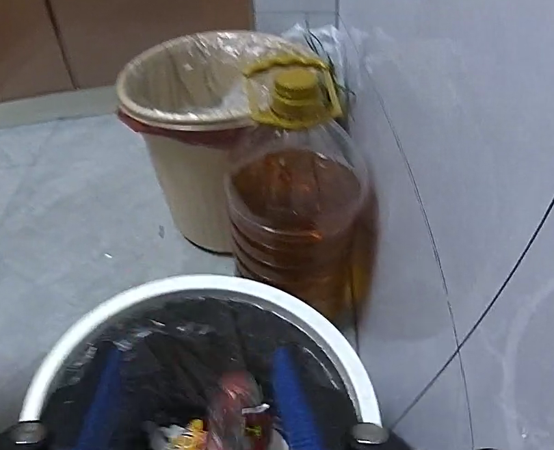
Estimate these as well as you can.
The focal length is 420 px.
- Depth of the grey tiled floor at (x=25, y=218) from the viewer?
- Around 74.0cm
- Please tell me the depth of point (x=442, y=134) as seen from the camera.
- Around 27.8cm
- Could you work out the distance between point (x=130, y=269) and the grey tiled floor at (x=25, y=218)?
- Around 28.8cm
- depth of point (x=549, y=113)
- Around 14.9cm
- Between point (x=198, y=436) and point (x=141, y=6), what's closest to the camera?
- Point (x=198, y=436)
